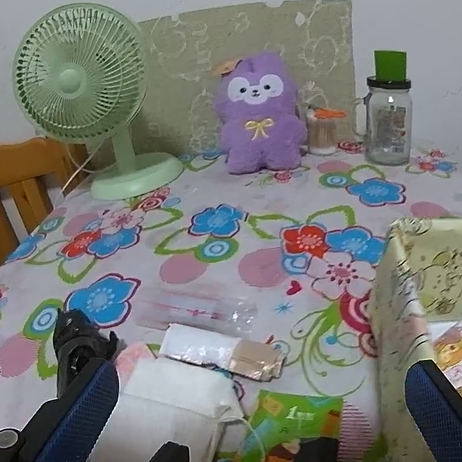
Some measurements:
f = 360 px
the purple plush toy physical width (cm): 13.0
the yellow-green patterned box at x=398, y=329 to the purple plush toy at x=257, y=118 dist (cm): 45.0
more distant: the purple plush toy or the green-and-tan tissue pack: purple plush toy
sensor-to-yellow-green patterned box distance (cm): 16.9
